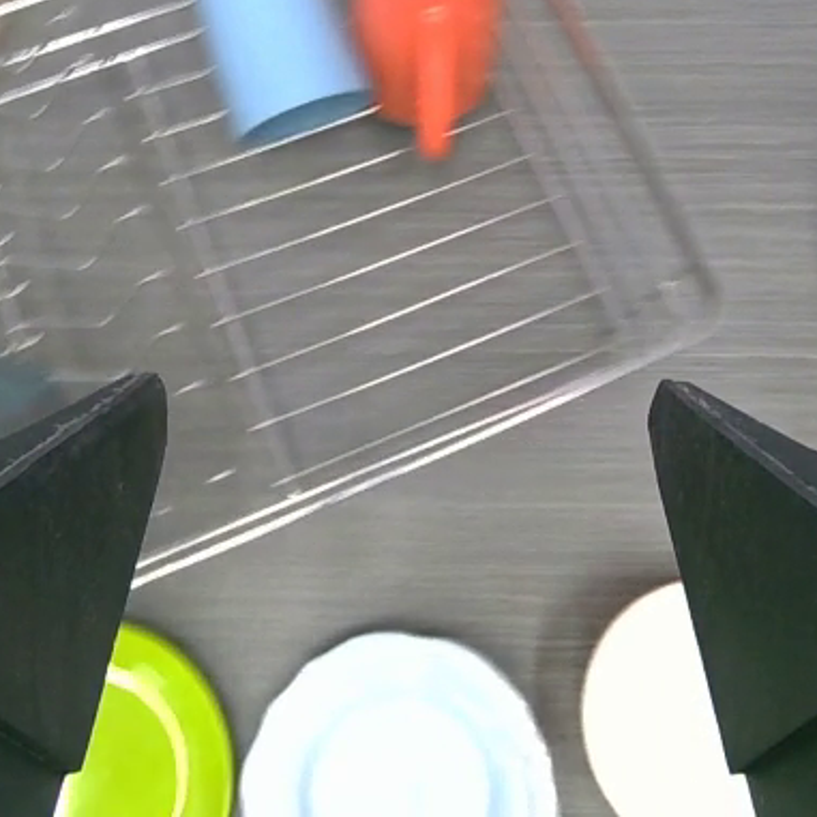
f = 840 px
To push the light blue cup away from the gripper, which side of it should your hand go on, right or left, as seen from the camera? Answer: right
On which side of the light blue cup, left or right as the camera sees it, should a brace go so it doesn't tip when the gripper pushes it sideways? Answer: left
